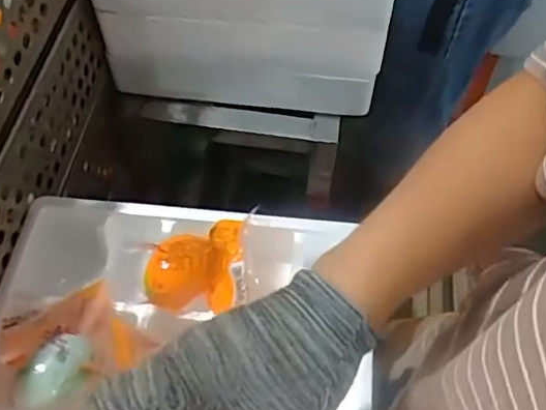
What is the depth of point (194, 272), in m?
0.45
